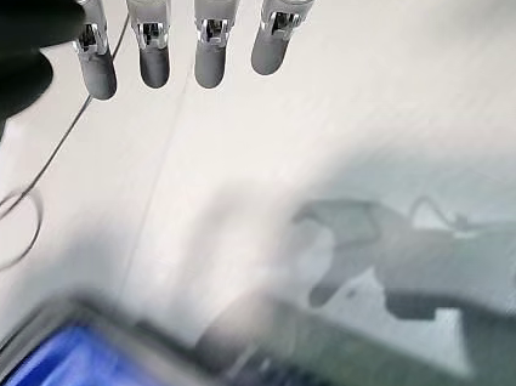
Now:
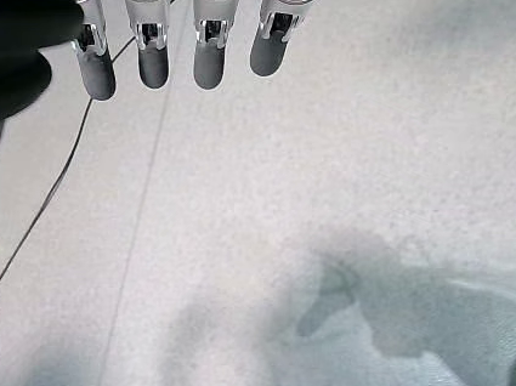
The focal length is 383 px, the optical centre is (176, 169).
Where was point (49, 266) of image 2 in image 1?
[89, 156]
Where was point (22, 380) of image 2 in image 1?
[64, 252]
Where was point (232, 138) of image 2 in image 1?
hidden
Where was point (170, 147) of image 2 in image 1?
hidden
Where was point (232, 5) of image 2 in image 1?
on the gripper
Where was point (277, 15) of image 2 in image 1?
on the gripper
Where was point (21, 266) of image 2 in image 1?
[63, 156]
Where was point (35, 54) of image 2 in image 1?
on the gripper
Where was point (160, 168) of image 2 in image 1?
hidden
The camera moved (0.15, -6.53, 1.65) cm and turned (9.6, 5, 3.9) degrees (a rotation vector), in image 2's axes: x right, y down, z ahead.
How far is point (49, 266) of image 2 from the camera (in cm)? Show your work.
In image 1: (89, 156)
Lens distortion: small
Corrected for the turn = (89, 156) rotated by (-9.6, -5, -3.9) degrees = (53, 228)
Disparity in y = 228 − 266 = -38 px
Pixels from centre = 228 − 169 = 59 px
Depth = (focal length × move down − pixels from centre × move ahead) / disparity = (383 × (-6.53) − 59 × 1.65) / (-38) = (-2500.99 − 97.35) / (-38) = -2598.34 / (-38) = 68.4 cm
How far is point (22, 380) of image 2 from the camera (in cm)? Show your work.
In image 1: (64, 252)
Lens distortion: small
Corrected for the turn = (64, 252) rotated by (-9.6, -5, -3.9) degrees = (28, 336)
Disparity in y = 336 − 380 = -44 px
Pixels from centre = 336 − 169 = 167 px
Depth = (focal length × move down − pixels from centre × move ahead) / disparity = (383 × (-6.53) − 167 × 1.65) / (-44) = (-2500.99 − 275.55) / (-44) = -2776.54 / (-44) = 63.1 cm
